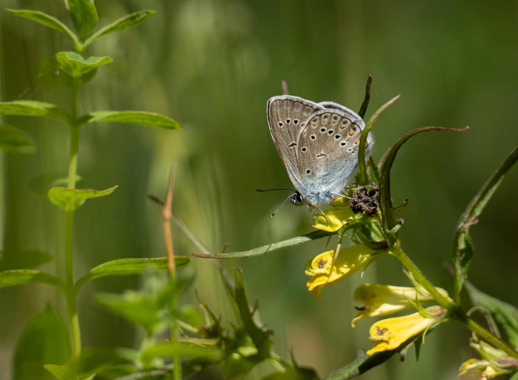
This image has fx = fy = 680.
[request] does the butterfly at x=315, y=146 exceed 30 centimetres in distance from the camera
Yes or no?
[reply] No
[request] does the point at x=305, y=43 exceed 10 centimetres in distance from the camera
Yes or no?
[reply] Yes
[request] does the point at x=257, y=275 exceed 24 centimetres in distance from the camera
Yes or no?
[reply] No
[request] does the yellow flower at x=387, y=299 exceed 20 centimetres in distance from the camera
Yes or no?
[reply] No
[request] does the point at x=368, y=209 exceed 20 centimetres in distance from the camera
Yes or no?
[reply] No
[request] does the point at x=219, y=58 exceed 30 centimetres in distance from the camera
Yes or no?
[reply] No
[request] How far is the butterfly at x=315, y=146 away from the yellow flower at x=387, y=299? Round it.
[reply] 4 centimetres
